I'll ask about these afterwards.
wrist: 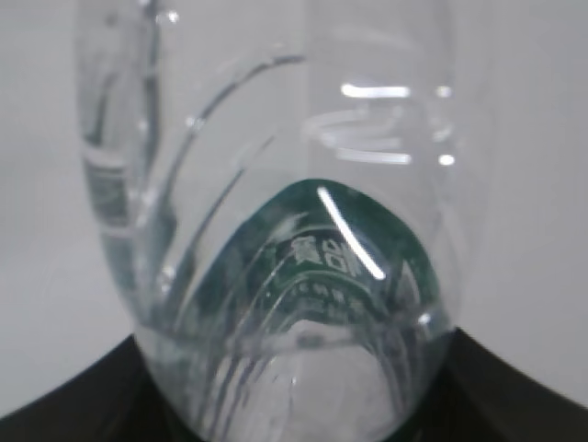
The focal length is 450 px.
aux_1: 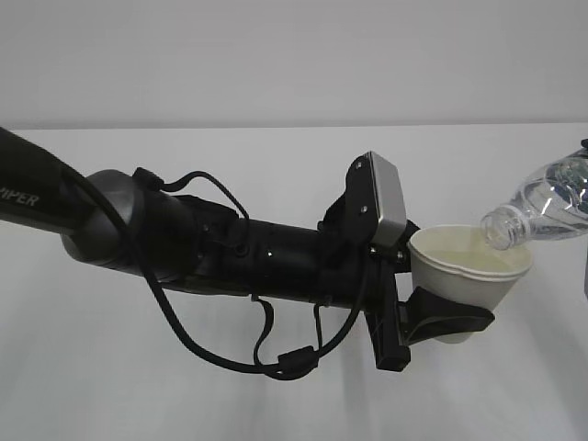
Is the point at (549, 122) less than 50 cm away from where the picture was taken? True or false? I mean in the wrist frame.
True.
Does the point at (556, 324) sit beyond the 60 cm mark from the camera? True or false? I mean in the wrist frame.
False.
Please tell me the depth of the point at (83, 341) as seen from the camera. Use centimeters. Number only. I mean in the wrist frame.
31.6
